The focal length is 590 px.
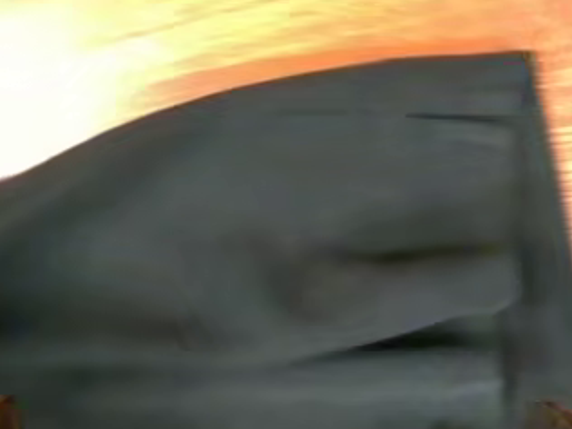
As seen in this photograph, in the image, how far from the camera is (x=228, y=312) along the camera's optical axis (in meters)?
0.250

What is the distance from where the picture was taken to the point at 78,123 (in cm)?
26.5

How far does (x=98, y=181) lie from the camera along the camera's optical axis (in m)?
0.259

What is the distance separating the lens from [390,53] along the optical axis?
0.242 metres

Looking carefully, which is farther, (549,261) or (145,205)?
(145,205)

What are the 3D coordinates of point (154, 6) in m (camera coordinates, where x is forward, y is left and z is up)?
(0.259, 0.058, 0.092)

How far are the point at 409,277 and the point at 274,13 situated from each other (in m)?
0.125

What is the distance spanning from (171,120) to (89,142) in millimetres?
40

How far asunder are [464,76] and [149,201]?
14.2 centimetres

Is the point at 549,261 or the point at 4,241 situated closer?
the point at 549,261

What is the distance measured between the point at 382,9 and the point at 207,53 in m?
0.077

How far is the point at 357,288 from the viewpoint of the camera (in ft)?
0.798

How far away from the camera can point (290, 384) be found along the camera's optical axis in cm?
24.8

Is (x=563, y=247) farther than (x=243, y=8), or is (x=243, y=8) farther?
(x=243, y=8)

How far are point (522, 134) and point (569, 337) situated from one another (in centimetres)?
8.2

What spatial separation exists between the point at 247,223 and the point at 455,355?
10.1 centimetres

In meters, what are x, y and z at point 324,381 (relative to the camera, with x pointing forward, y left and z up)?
(0.246, -0.016, -0.070)

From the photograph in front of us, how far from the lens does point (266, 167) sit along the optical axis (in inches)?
9.68

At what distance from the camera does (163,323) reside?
25.6 cm

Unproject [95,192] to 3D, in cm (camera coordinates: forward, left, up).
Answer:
(25.9, 8.4, 1.0)

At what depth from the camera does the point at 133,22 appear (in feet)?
0.856
